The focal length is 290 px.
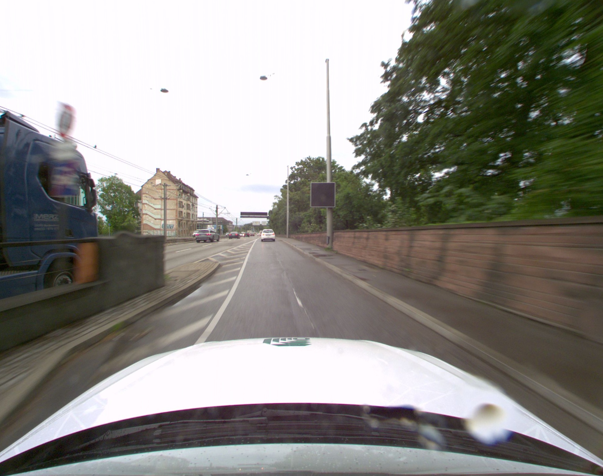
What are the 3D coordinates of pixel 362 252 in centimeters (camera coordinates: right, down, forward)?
(250, 58, 1226)

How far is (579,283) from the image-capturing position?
3.92m

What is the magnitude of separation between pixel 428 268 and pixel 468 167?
6756 millimetres

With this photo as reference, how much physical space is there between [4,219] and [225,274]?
5.82 m

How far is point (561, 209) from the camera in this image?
632 cm

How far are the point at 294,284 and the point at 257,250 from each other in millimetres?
12358

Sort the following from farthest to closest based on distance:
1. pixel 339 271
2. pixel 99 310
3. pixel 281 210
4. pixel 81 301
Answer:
pixel 281 210
pixel 339 271
pixel 99 310
pixel 81 301

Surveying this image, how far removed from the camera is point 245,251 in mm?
18821

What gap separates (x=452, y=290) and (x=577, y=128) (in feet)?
11.6

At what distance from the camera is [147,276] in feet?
20.6

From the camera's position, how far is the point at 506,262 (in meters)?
5.03

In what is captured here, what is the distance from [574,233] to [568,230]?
0.11m

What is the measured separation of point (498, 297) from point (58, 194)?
7.71 meters

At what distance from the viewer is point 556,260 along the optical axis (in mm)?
4225

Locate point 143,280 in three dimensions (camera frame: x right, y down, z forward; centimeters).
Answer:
(-348, 91, 610)

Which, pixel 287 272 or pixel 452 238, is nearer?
pixel 452 238

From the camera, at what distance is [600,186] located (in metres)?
4.54

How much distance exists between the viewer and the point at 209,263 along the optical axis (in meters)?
11.6

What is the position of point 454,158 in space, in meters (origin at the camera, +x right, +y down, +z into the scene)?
(6.25, -3.24, 12.18)

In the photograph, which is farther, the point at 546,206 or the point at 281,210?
the point at 281,210

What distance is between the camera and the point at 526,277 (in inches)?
182

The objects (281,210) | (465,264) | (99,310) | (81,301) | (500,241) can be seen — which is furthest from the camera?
(281,210)

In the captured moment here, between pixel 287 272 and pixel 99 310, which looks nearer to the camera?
pixel 99 310
